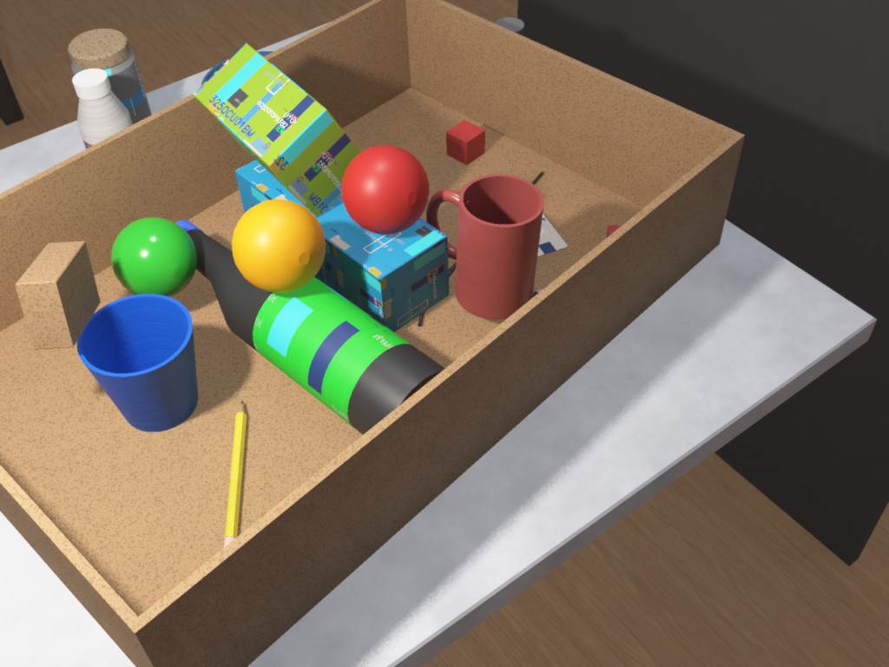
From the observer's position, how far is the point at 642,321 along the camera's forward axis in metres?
0.835

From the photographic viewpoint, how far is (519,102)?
3.198ft

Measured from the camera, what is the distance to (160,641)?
1.786 ft

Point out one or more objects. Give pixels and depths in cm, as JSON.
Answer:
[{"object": "bottle", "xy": [318, 340], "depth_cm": 72.9}, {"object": "pencil", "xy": [235, 476], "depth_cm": 72.3}]

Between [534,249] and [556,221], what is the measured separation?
0.149m

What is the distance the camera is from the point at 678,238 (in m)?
0.817

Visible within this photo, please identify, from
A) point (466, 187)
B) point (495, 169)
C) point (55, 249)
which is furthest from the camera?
point (495, 169)

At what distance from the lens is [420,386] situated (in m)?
0.695

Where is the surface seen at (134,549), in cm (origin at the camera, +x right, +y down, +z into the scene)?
(-21.9, 15.2, 69.3)

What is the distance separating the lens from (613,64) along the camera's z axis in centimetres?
128.4

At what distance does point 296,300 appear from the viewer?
75.2 centimetres

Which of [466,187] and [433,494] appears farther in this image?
[466,187]

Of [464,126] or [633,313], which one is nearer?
[633,313]

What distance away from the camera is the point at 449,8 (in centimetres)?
97.1

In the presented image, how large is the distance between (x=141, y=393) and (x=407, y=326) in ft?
0.753

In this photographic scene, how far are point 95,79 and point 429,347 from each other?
15.01 inches

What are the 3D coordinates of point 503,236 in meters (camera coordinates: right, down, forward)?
(0.045, -0.074, 0.753)

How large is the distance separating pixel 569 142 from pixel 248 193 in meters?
0.313
